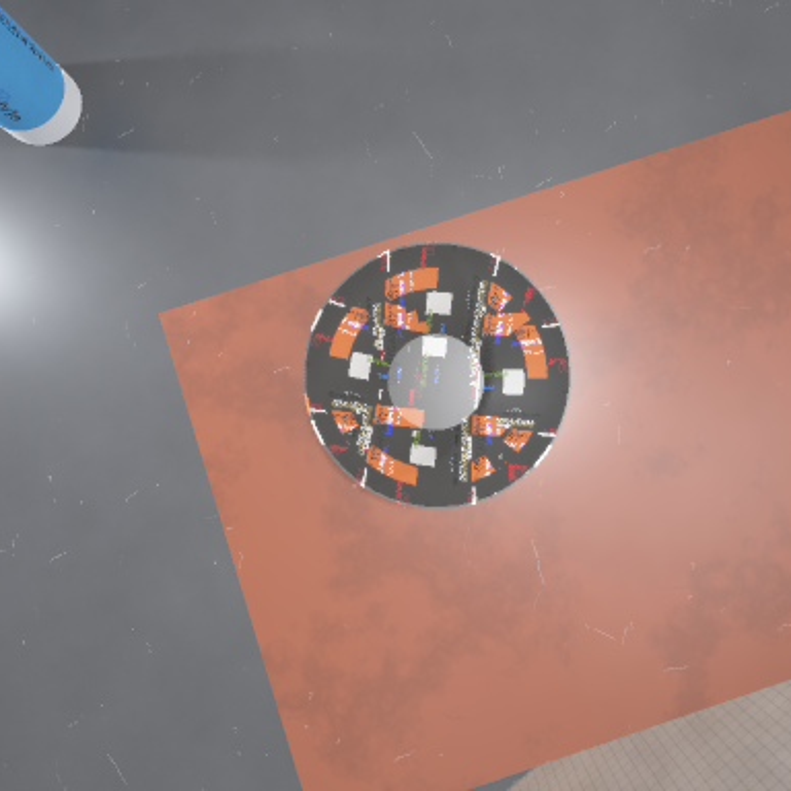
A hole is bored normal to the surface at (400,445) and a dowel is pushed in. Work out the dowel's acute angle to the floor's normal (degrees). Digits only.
48

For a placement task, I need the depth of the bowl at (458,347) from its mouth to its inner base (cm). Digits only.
4

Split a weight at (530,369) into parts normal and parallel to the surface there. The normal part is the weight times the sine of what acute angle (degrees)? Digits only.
39

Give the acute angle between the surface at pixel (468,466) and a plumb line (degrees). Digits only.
39

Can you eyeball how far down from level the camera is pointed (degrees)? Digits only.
85

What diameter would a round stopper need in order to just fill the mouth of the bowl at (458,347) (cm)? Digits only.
12

